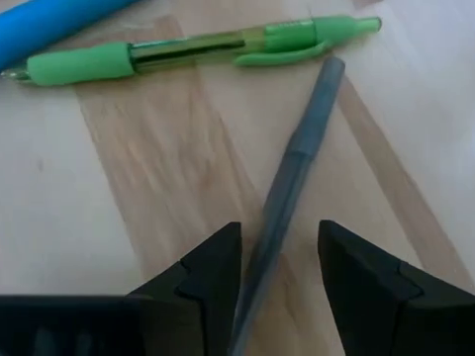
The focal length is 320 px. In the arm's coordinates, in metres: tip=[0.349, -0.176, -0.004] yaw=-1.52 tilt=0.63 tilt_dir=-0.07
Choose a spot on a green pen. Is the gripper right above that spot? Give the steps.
Green pen: pixel (190, 54)
Going straight down, the gripper lands at: (281, 237)
Offset right in the image ≈ -0.034 m
Offset up in the image ≈ 0.068 m
Image right, in the arm's axes = (cos(yaw), sin(yaw)) = (cos(-1.52), sin(-1.52)) = (0.051, -0.999)
Image up, in the arm's axes = (-sin(yaw), cos(yaw)) = (0.999, 0.051)
Move = offset right * image right + offset up * image up = -0.034 * (0.051, -0.999) + 0.068 * (0.999, 0.051) = (0.066, 0.037) m
Target = tip + move = (0.349, -0.176) + (0.066, 0.037) = (0.415, -0.139) m
Distance to move = sqrt(0.066^2 + 0.037^2) = 0.076 m
Lined up (within 0.02 m)? 0.076 >= 0.02, so no
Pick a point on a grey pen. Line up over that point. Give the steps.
Grey pen: pixel (295, 169)
Going straight down, the gripper lands at: (281, 237)
Offset right in the image ≈ 0.005 m
Offset up in the image ≈ 0.025 m
Image right, in the arm's axes = (cos(yaw), sin(yaw)) = (cos(-1.52), sin(-1.52)) = (0.051, -0.999)
Image up, in the arm's axes = (-sin(yaw), cos(yaw)) = (0.999, 0.051)
Move = offset right * image right + offset up * image up = 0.005 * (0.051, -0.999) + 0.025 * (0.999, 0.051) = (0.025, -0.004) m
Target = tip + move = (0.349, -0.176) + (0.025, -0.004) = (0.374, -0.180) m
Distance to move = sqrt(0.025^2 + (-0.004)^2) = 0.025 m
Lined up already (within 0.02 m)? 0.025 >= 0.02, so no
